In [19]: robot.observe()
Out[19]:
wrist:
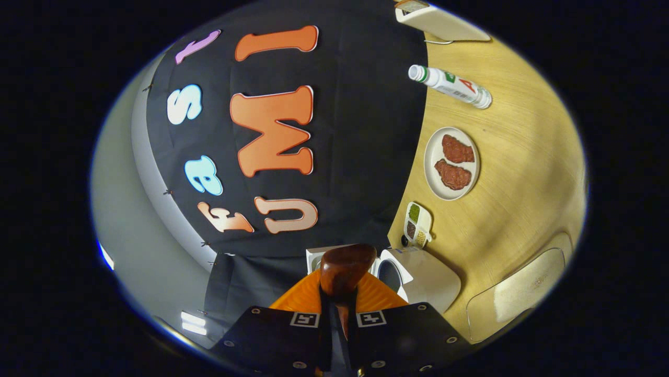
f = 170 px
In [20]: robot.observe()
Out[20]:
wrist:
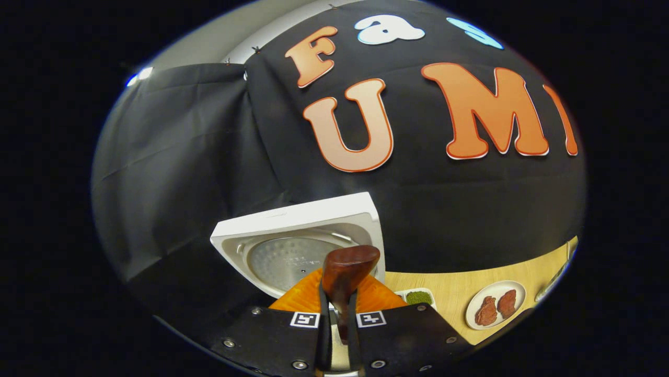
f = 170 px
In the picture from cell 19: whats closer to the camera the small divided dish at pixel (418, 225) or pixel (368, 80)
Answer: Looks like pixel (368, 80).
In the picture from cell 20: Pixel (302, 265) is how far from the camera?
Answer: That's 203 millimetres.
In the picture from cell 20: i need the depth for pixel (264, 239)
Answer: Depth: 178 millimetres.
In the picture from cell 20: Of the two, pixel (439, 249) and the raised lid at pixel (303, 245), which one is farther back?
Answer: Pixel (439, 249), I'd say.
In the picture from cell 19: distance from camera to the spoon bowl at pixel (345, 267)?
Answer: Its depth is about 82 millimetres.
